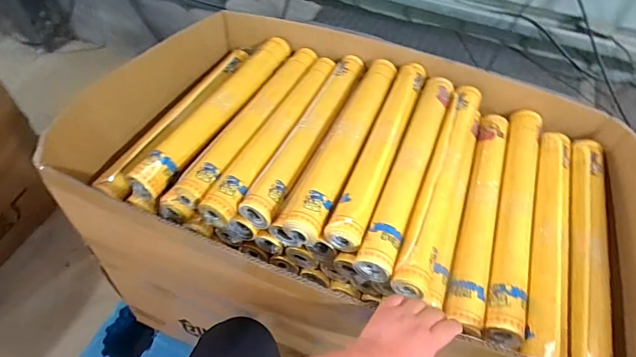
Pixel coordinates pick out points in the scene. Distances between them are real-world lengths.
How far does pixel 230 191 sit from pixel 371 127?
1.005 feet

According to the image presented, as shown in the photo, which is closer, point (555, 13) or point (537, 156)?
point (537, 156)

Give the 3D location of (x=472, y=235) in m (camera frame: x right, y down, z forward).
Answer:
(0.275, 0.102, 0.702)

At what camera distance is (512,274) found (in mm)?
647

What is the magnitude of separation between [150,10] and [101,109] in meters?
1.134

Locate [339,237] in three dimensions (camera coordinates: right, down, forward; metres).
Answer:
(0.034, 0.093, 0.624)

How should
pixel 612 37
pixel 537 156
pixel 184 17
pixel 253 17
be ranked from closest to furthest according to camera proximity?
1. pixel 537 156
2. pixel 253 17
3. pixel 612 37
4. pixel 184 17

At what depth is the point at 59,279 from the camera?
123.1cm

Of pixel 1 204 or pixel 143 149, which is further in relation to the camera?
pixel 1 204

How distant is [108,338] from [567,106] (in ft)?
4.020

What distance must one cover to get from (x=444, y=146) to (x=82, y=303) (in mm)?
1166

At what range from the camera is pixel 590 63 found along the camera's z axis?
1.265 metres

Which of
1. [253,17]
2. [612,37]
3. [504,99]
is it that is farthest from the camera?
[612,37]

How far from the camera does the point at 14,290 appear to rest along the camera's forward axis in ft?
3.905

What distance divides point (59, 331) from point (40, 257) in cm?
24.5

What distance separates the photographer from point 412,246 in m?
0.612

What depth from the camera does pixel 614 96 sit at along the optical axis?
1154 mm

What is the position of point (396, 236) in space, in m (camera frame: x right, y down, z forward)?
(0.125, 0.093, 0.631)

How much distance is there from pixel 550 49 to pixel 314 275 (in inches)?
45.04

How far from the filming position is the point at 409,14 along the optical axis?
5.024 feet

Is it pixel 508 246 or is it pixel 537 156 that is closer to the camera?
pixel 508 246

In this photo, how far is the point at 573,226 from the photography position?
0.697 metres

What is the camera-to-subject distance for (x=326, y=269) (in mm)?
712
